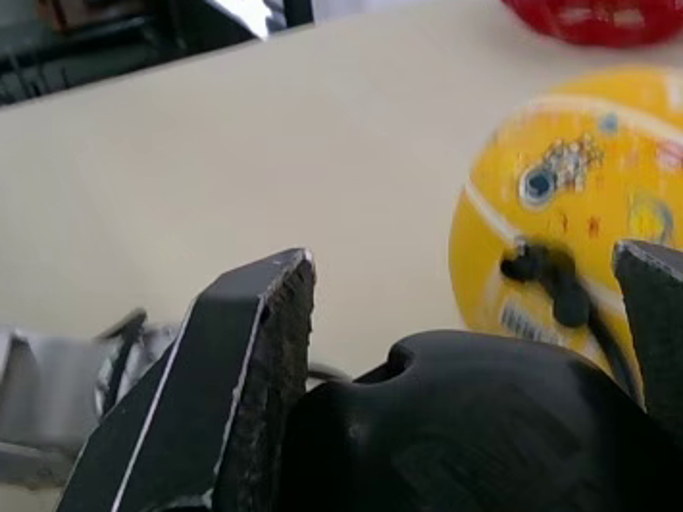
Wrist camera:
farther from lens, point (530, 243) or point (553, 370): point (530, 243)
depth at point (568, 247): 0.285 metres
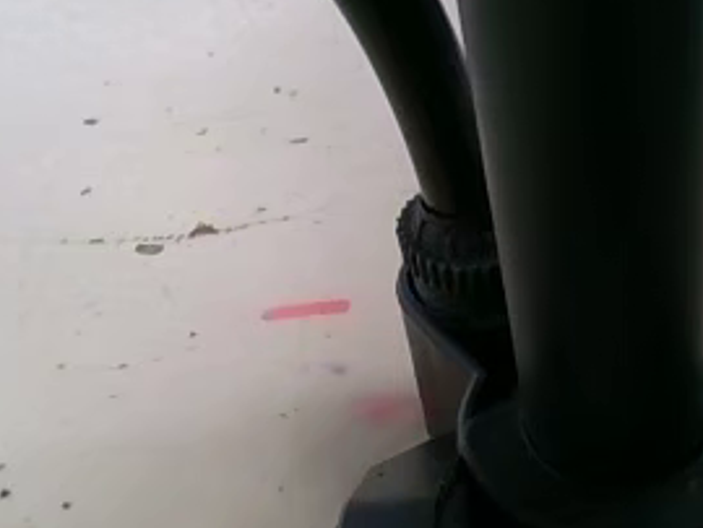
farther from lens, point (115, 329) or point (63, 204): point (63, 204)
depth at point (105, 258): 0.153 metres
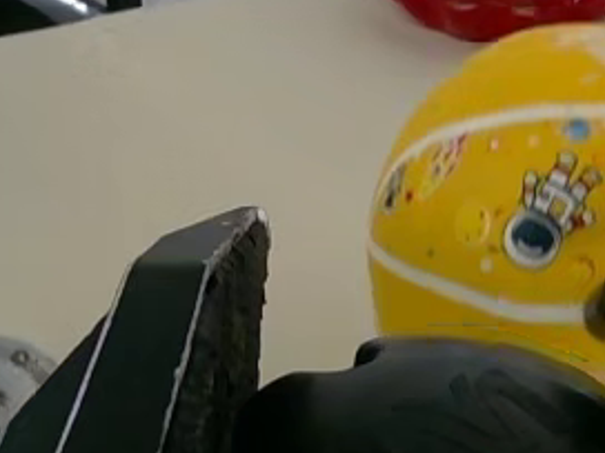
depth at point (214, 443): 0.073 metres
